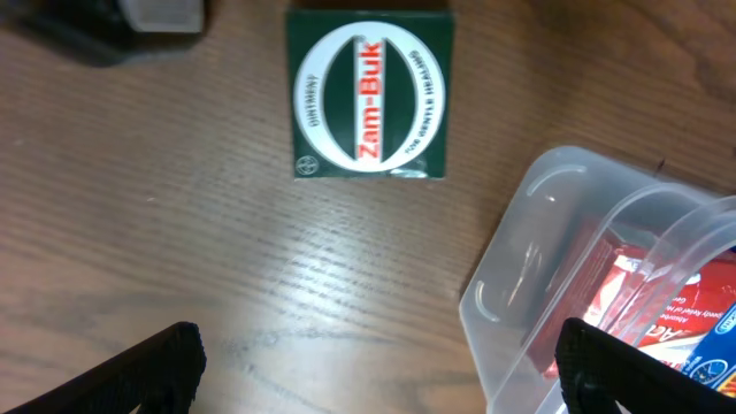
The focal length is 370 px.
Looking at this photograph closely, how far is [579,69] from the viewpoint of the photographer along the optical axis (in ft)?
0.539

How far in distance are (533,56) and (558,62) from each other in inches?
0.47

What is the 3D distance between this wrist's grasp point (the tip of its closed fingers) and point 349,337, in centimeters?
13.3

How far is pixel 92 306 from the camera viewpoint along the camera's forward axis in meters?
0.201

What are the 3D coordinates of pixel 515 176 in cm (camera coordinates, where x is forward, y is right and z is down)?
(18.5, 7.1, -1.5)

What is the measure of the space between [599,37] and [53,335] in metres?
0.316

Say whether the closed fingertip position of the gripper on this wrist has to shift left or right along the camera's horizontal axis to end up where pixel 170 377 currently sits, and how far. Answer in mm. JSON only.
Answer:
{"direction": "left", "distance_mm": 43}

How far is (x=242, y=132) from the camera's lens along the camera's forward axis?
0.167m

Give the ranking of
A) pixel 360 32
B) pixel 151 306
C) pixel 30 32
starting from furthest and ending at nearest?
pixel 151 306, pixel 360 32, pixel 30 32

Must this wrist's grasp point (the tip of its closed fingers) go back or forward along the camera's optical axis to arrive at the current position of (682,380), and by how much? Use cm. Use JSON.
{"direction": "back", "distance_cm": 3.2}

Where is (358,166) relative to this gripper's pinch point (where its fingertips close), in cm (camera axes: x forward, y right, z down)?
(5.5, -0.4, -5.0)

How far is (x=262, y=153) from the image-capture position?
172 mm

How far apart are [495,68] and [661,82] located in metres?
0.079

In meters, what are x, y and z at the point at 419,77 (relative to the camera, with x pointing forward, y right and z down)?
(0.136, 0.017, -0.047)

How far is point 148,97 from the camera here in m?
0.159

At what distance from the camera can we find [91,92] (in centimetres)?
15.7

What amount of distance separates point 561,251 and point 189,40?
0.201 m

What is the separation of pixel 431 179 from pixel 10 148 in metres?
0.191

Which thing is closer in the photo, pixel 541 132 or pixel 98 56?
pixel 98 56

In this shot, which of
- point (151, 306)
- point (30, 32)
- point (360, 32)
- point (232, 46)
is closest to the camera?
point (30, 32)

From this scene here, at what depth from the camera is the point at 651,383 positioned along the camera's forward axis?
0.209 ft

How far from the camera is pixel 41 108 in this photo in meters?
0.158

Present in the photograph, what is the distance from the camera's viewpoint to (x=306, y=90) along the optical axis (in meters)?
0.136

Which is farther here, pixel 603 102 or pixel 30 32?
pixel 603 102

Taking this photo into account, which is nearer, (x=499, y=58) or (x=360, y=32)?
(x=360, y=32)

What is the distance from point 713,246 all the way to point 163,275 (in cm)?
22.3

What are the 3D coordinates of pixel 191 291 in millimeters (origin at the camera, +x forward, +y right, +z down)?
(201, -97, 45)
